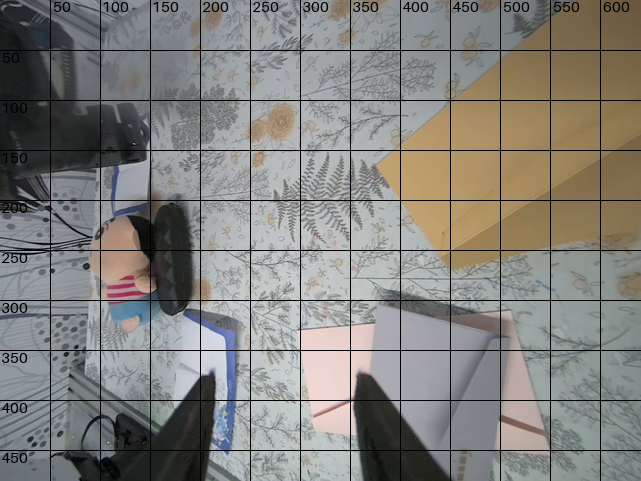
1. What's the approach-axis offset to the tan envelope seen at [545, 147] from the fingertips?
~0.185 m
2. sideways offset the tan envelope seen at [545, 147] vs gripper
right 0.218 m
